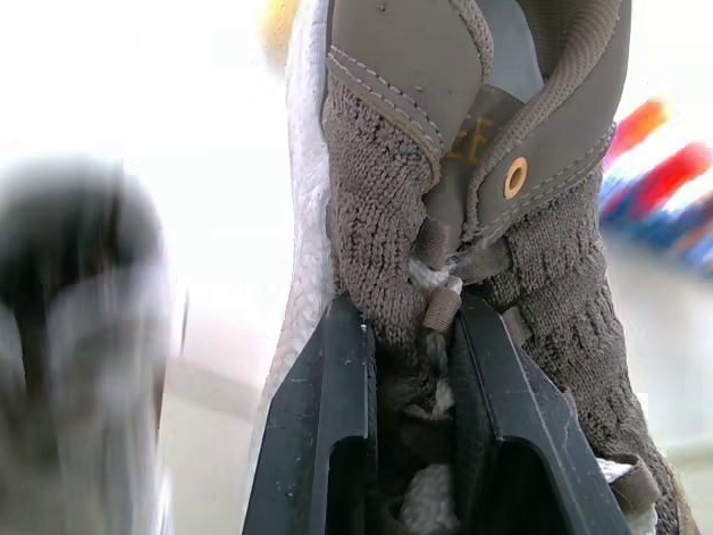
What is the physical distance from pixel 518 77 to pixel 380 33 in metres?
0.028

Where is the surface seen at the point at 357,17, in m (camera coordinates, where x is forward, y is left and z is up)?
(0.076, 0.000, 0.043)

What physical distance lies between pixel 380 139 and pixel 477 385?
0.043m

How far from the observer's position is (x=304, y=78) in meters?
0.099

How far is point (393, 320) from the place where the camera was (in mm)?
77

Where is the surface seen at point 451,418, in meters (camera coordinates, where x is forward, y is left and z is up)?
(0.073, -0.016, -0.025)

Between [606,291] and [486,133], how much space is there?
4.6 centimetres

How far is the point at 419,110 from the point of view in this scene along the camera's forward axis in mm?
76

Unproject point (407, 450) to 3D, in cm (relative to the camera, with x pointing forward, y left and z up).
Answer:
(7.4, -0.8, -3.0)

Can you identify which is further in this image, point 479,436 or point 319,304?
point 319,304

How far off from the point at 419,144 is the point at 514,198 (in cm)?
2.2

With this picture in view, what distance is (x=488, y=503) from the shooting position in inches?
2.45

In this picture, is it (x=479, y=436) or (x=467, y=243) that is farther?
(x=467, y=243)

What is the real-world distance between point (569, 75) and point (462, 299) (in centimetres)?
4.6

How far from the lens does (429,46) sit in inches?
2.93

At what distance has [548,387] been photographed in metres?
0.066

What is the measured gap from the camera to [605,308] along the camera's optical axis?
9.5cm

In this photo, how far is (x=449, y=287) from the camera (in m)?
0.083

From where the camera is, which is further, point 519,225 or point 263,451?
point 519,225

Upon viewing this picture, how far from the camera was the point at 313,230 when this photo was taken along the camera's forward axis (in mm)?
94

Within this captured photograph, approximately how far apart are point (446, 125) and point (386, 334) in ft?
0.123
